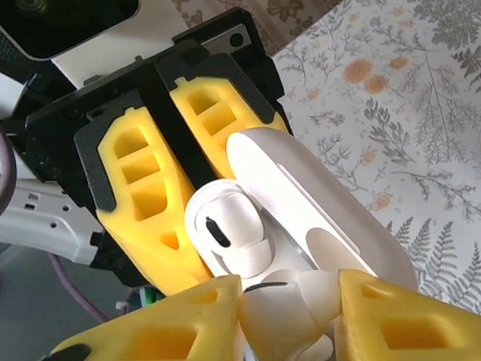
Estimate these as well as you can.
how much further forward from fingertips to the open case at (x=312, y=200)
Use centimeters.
0.8 centimeters
